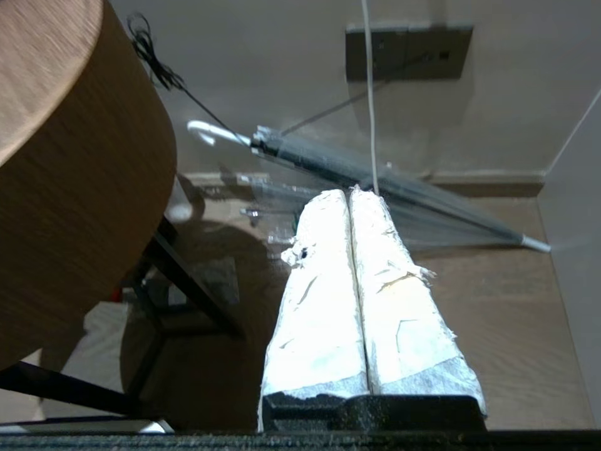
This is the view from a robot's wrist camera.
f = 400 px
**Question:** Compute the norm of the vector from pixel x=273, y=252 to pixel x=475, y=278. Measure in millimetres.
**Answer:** around 413 mm

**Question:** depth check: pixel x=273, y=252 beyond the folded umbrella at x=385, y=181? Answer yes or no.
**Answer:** yes

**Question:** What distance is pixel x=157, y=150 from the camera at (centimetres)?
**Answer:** around 38.0 cm

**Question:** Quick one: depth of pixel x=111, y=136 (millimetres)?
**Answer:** around 309 mm

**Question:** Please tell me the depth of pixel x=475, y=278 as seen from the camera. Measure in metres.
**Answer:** around 0.782 m

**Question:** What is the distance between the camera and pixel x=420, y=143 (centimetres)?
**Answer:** around 75.6 cm

